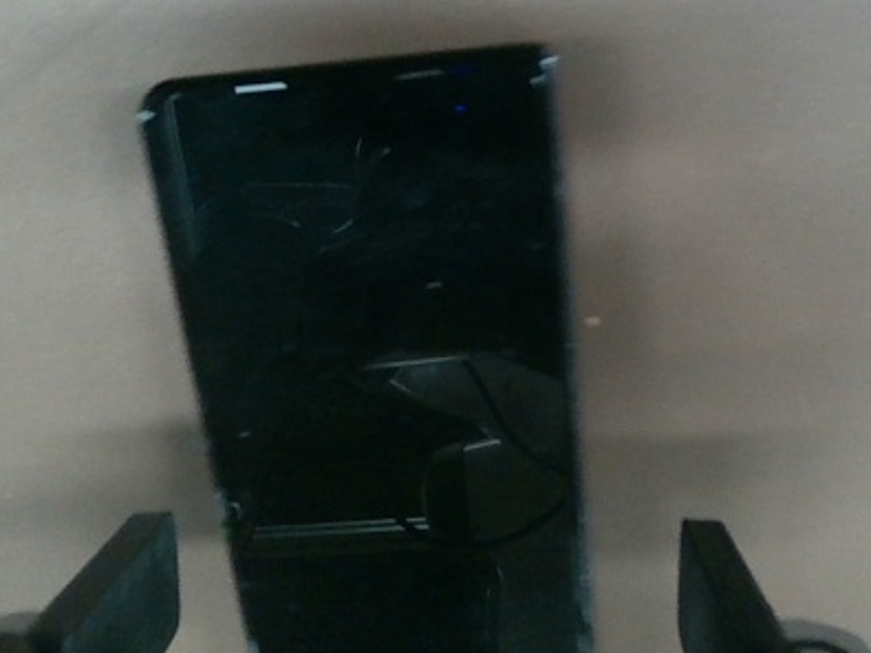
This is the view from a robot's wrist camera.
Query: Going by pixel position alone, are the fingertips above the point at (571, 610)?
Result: Yes.
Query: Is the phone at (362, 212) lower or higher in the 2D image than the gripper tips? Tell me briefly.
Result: In the 2D image, the phone at (362, 212) appears higher than the gripper tips.
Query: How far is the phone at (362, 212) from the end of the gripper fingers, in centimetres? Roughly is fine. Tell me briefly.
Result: From the end effector fingertips to the phone at (362, 212) it is 7 centimetres.
